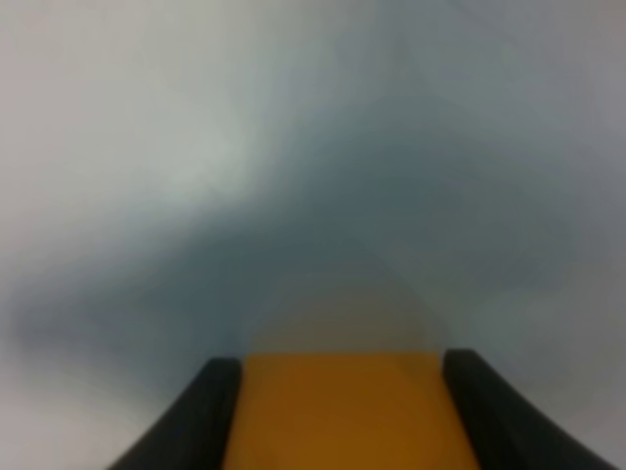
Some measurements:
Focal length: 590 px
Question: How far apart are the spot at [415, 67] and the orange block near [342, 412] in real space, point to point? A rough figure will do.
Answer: 6 cm.

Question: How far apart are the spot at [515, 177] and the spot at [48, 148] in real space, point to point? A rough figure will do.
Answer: 9 cm.

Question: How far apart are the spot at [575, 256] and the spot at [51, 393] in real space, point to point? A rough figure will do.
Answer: 11 cm.

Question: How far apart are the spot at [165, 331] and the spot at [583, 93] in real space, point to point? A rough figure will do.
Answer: 9 cm.

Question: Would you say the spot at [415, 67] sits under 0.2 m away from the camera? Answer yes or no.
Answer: Yes.

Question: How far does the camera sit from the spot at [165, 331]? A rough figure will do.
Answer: 12 cm.

